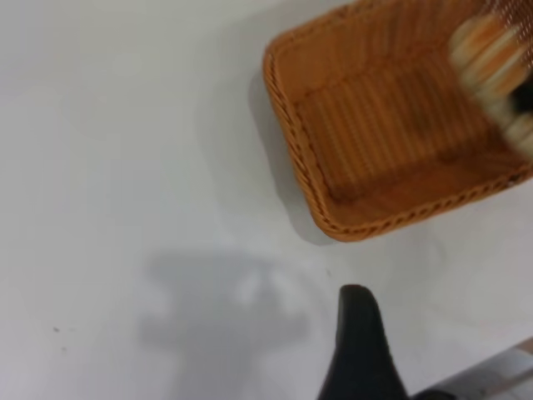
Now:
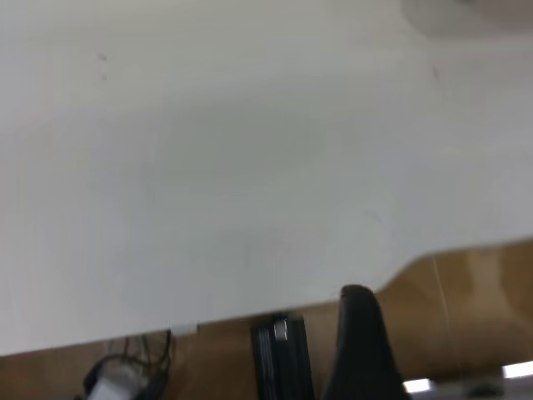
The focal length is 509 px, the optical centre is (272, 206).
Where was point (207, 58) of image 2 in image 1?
[137, 306]
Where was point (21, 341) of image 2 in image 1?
out of view
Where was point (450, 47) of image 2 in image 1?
[331, 249]
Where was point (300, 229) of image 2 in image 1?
out of view
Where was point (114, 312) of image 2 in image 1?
out of view
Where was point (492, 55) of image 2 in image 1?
[364, 247]
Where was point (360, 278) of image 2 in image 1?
out of view
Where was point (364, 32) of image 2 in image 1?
[261, 252]
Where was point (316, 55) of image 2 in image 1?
[227, 281]
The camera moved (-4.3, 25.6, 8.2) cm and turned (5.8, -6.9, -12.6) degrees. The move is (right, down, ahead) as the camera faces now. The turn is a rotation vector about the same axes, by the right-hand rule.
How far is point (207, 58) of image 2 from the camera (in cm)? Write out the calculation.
Same point in image 1: (137, 306)
Lens distortion: small
Without the rotation = (137, 306) rotated by (-5.8, 6.9, 12.6) degrees = (174, 332)
Disparity in y = 332 - 58 = 274 px
Pixels from centre = 332 - 206 = 126 px
Depth = (focal length * move down - pixels from centre * move ahead) / disparity = (509 * 25.6 - 126 * 8.2) / 274 = (13030.4 - 1033.2) / 274 = 11997.2 / 274 = 43.8 cm
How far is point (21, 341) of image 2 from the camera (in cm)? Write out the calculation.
Same point in image 1: out of view, so can't triangulate
Depth ≈ 39.5 cm
